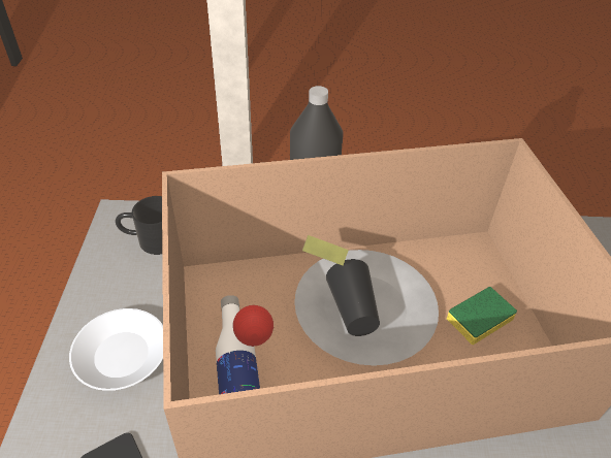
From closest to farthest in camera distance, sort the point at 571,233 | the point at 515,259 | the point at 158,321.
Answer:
1. the point at 571,233
2. the point at 158,321
3. the point at 515,259

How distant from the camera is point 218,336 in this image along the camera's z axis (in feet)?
3.068

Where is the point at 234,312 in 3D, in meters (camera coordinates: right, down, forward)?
(-0.113, 0.133, 0.917)

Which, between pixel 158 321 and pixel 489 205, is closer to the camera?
pixel 158 321

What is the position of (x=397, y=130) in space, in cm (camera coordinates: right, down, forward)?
(46.3, -49.4, 288.1)

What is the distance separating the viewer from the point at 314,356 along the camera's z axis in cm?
91.5

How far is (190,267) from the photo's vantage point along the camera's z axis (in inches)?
40.82

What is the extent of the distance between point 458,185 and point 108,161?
2.029 m

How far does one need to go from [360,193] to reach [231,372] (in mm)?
373

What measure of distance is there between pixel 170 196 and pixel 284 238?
0.225 metres

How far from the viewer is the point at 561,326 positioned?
0.909 m

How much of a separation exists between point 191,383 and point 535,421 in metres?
0.502

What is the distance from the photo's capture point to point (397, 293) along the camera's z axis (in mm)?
1004

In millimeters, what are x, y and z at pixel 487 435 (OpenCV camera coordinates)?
(259, 294, 824)

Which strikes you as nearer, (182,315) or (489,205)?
(182,315)

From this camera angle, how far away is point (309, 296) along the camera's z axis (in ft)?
3.226

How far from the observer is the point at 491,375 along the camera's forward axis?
0.694m

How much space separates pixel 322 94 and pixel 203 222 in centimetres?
29.1

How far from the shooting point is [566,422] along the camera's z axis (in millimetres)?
841

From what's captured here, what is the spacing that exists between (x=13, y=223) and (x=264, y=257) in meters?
1.715

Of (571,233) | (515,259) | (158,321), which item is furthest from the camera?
(515,259)

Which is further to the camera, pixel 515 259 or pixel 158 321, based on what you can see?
pixel 515 259

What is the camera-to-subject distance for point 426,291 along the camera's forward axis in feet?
3.265
